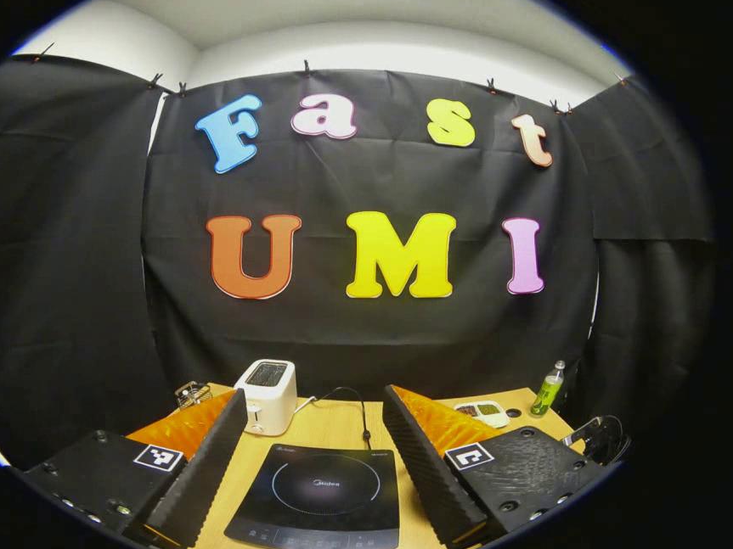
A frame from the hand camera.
Please tell me the depth of the spot at pixel <501, 235> as seen from the camera. [inches] Return JSON. -> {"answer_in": 32.7}
Please tell me the depth of the spot at pixel <421, 256> as seen from the camera. [inches] Return JSON. -> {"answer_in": 31.8}
Please tell me the depth of the spot at pixel <327, 92> as seen from the camera. [inches] Return JSON. -> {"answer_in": 30.0}
Please tell me the depth of the spot at pixel <479, 99> as seen from the camera. [inches] Return JSON. -> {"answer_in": 32.1}
Please tell me the depth of the spot at pixel <290, 445> as seen from the camera. [inches] Return JSON. -> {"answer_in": 17.4}
Please tell me the depth of the spot at pixel <142, 410> as seen from the camera. [inches] Return JSON. -> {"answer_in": 21.6}
How far is it from the spot at pixel <290, 445> over to the spot at pixel <421, 256> in inches? Return JSON. -> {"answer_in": 26.3}
Depth to the spot at pixel <322, 218>, please. [inches] Return JSON. -> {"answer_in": 30.6}
